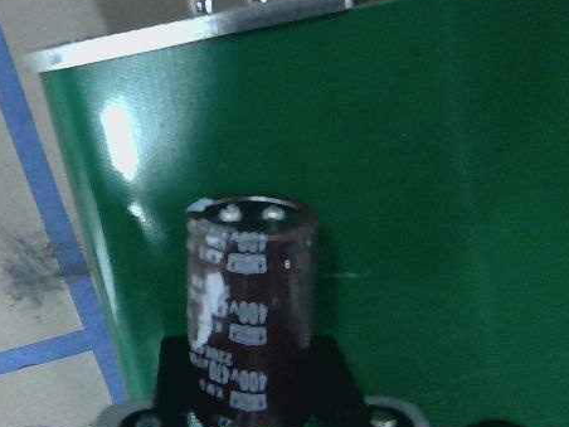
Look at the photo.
What vertical jog, in the end effector's frame, puts the fingertips in line with the capacitor at pixel <252, 243> in metres? Tell me briefly. 0.044 m up in the tool frame.
camera to the capacitor at pixel <252, 243> distance pls
I need it in metres. Tell me briefly. About 0.126 m from the camera.
